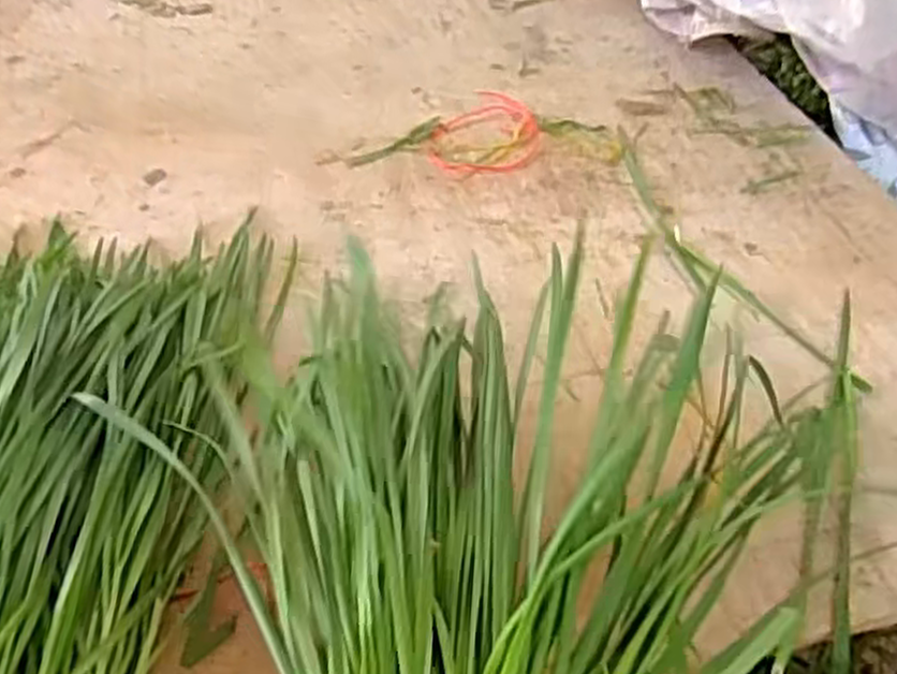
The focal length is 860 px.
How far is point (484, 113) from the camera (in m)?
0.80
